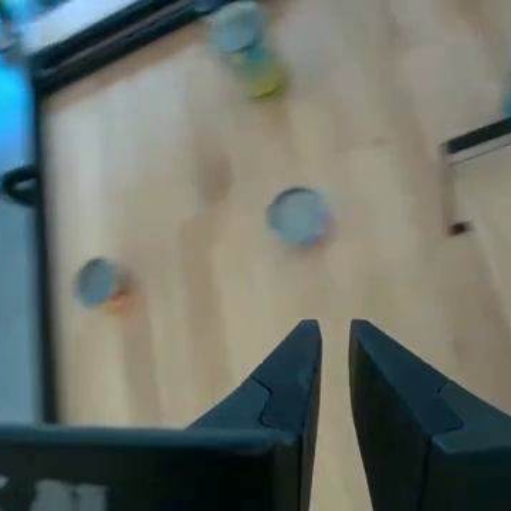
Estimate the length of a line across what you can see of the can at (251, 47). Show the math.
Actual size ≈ 5.9 cm
Opposite edges: (223, 58), (270, 41)
Apparent size = sqrt((270 - 223)^2 + (58 - 41)^2) = 50 px
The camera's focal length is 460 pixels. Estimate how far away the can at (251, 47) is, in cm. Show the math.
Depth = focal length * actual size / apparent size = 460 * 5.9 / 50 = 54.3 cm
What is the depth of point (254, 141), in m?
0.591
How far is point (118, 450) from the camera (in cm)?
3.5
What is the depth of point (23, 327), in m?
1.789
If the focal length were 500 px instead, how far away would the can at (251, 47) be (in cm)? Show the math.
Depth = focal length * actual size / apparent size = 500 * 5.9 / 50 = 59.0 cm
